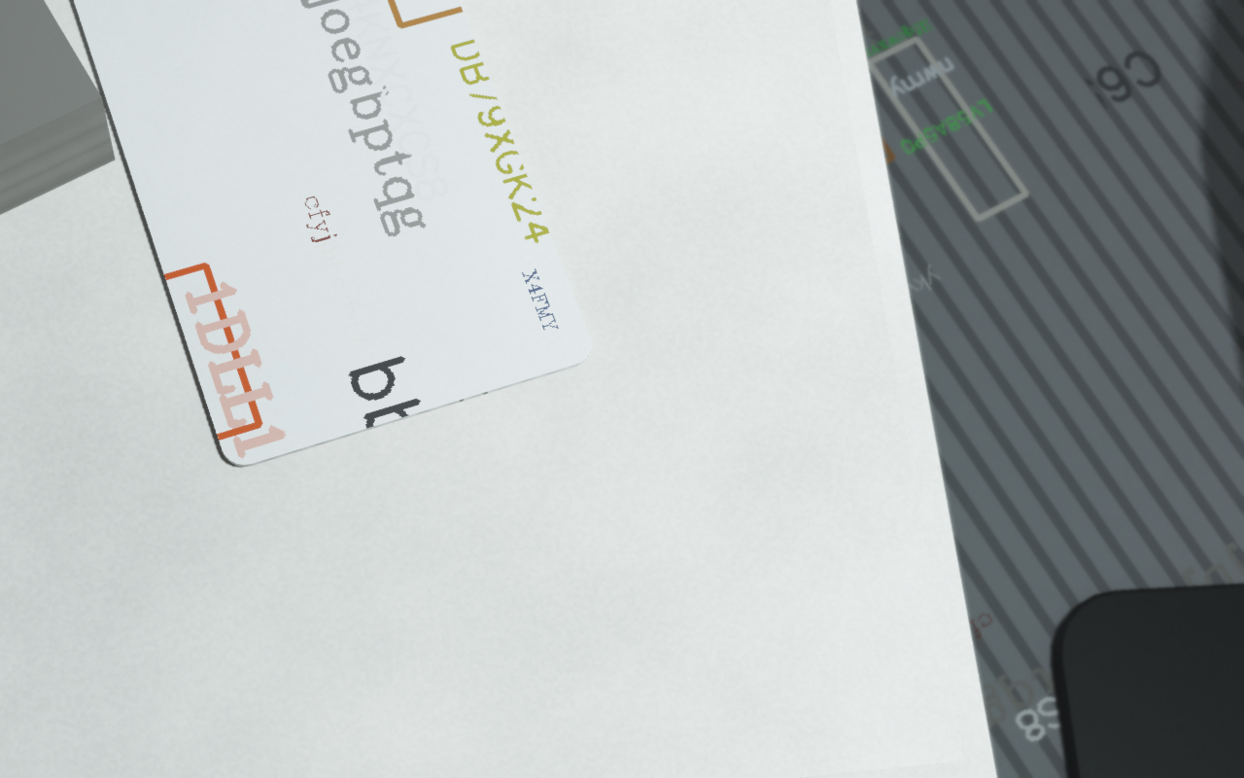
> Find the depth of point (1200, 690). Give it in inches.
Approximately 36.3 inches
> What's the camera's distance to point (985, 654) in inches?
Approximately 36.7 inches
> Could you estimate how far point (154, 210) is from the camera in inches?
Approximately 14.7 inches
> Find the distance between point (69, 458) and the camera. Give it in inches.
Approximately 14.1 inches
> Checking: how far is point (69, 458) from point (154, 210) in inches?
Approximately 1.5 inches
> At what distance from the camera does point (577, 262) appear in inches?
Approximately 14.8 inches
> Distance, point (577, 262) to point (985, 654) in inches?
Approximately 22.9 inches
